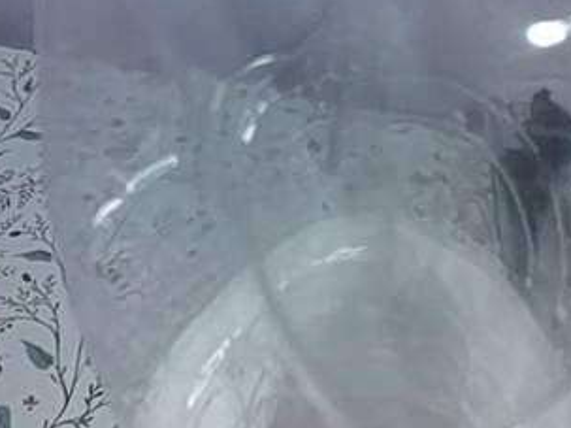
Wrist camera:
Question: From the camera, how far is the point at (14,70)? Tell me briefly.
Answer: The depth is 68.7 centimeters.

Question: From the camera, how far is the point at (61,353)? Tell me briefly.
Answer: The depth is 43.4 centimeters.

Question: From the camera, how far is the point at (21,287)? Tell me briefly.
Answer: The depth is 47.1 centimeters.

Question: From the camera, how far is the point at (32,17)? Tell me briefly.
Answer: The depth is 75.7 centimeters.

